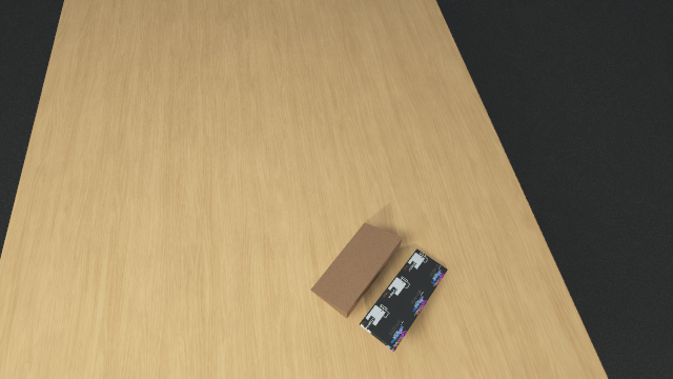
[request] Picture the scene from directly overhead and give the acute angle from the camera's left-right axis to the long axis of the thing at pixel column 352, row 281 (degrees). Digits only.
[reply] 52
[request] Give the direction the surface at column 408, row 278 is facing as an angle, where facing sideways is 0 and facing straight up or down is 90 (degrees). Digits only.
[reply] 72
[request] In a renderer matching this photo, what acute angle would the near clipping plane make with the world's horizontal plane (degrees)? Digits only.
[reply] 29
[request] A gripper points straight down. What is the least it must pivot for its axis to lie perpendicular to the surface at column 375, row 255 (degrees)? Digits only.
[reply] 30
